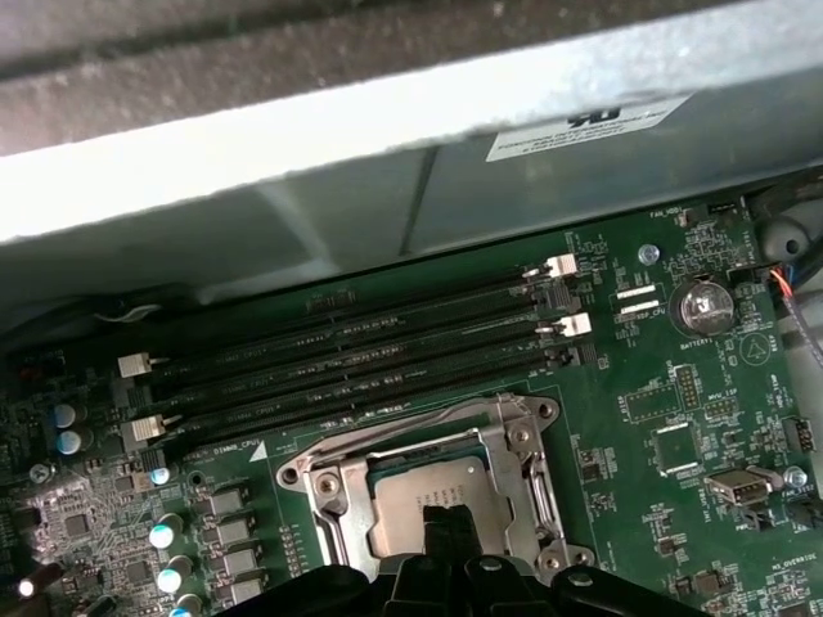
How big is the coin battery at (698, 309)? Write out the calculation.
Actual size: about 2.1 cm
Edges: (677, 309), (733, 309)
Size in pixels = 733 - 677 = 56 px
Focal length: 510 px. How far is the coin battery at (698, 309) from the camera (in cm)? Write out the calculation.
Distance from the camera = focal length * actual size / size in pixels = 510 * 2.1 / 56 = 19.1 cm
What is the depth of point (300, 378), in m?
0.18
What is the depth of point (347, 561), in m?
0.17
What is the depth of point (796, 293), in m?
0.21
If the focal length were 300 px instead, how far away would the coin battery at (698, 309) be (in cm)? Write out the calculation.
Distance from the camera = focal length * actual size / size in pixels = 300 * 2.1 / 56 = 11.2 cm
